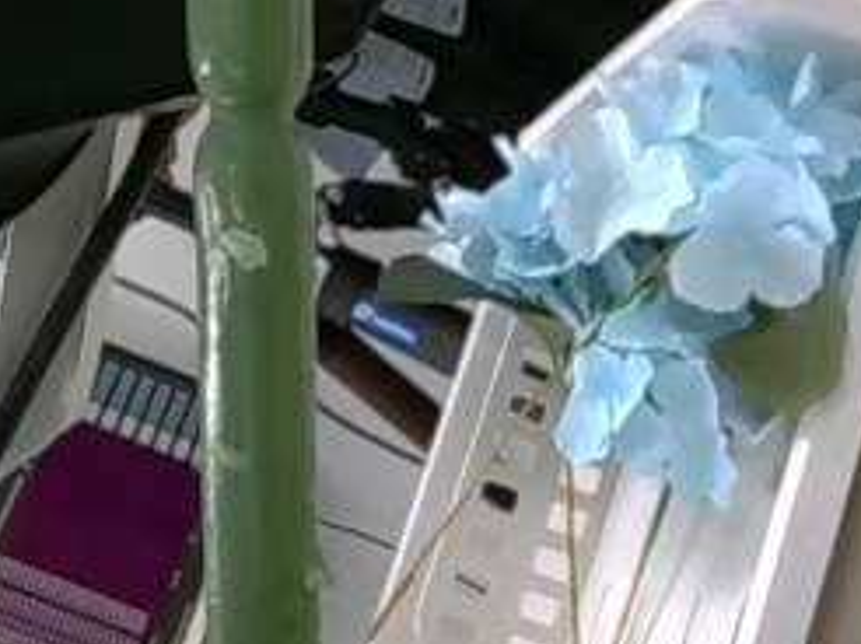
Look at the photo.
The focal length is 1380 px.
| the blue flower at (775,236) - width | 5 cm |
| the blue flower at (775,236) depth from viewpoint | 51 cm |
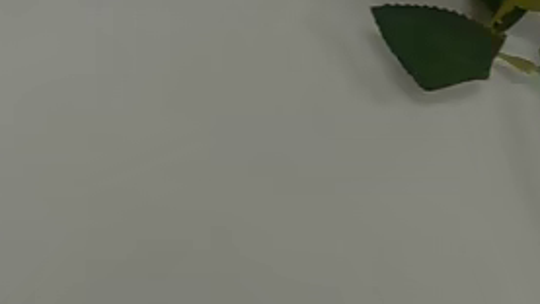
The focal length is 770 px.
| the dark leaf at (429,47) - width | 4 cm |
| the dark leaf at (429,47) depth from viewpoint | 27 cm |
